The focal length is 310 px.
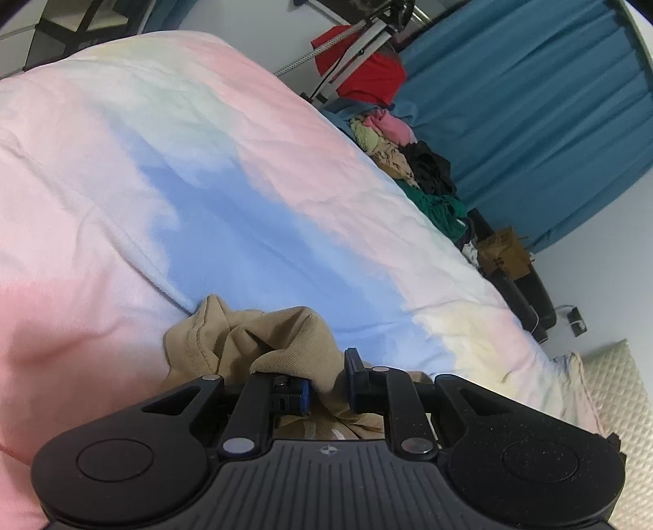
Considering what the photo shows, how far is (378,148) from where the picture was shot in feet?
3.969

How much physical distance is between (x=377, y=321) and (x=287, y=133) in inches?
12.16

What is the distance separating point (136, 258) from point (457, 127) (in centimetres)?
168.3

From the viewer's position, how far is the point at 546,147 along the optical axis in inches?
51.40

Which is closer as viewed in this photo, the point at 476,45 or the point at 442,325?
the point at 442,325

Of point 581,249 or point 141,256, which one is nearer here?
point 141,256

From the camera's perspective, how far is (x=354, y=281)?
14.33 inches

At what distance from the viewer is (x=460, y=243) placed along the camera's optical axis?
1265 mm

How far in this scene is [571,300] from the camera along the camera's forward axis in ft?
4.788

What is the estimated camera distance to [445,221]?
1.243m

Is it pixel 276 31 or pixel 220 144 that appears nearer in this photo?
pixel 220 144

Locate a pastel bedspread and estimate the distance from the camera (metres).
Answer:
(245, 195), 0.302 metres

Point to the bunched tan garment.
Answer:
(261, 338)

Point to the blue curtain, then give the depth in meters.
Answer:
(531, 101), 1.165 meters

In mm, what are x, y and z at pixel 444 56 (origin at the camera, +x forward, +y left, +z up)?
(1087, -554, 1104)

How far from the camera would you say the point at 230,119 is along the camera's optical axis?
34.2 centimetres

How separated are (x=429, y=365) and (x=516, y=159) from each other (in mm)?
1643

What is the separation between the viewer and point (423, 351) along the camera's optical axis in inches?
15.80

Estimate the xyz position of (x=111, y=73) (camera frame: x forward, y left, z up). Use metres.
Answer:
(0.229, 0.267, 0.259)

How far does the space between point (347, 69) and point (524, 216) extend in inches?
57.68
